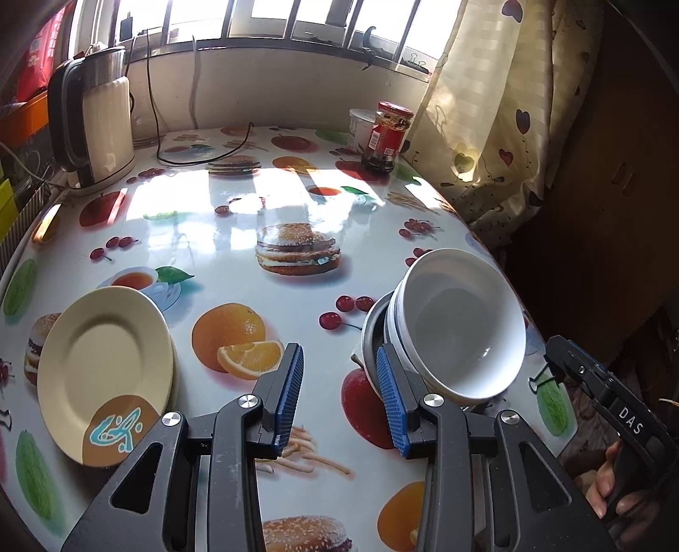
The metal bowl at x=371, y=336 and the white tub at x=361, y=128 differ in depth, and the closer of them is the metal bowl.
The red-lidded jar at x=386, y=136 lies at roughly 15.5 in from the camera.
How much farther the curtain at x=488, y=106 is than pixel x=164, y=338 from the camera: 9.8 in.
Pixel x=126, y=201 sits 10.4 in from the camera.
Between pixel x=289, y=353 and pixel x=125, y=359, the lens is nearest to pixel x=289, y=353.
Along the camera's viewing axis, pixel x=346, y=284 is 10.4 in out.
